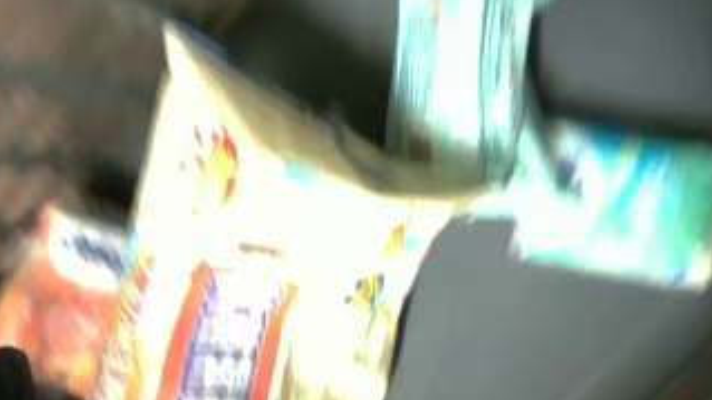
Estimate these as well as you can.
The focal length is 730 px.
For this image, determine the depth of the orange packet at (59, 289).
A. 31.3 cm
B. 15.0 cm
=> A.
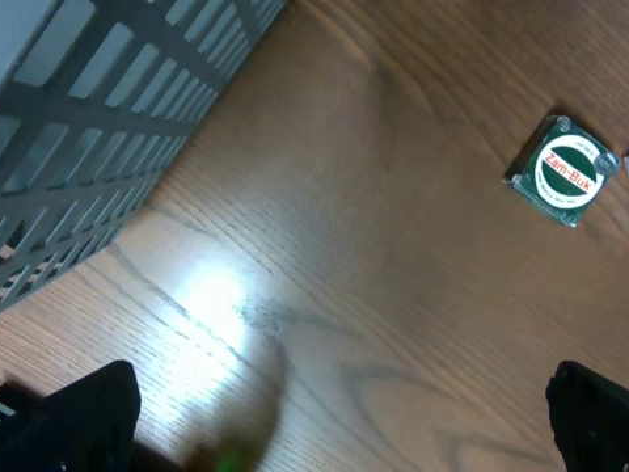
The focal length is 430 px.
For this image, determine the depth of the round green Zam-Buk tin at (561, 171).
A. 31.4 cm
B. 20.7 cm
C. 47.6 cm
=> A.
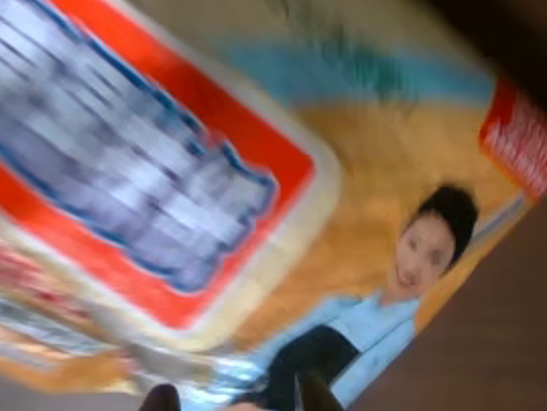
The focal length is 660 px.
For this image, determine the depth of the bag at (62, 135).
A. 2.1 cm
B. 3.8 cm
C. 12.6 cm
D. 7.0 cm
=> C.
